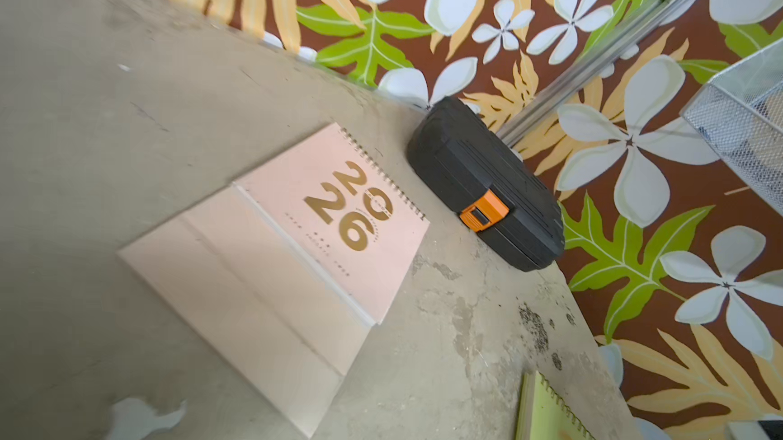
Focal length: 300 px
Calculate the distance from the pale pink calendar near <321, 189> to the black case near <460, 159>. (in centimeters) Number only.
17.1

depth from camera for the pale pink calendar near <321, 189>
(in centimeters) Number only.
28.2

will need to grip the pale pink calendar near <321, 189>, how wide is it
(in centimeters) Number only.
15.4

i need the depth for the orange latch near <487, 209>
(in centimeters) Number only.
37.5

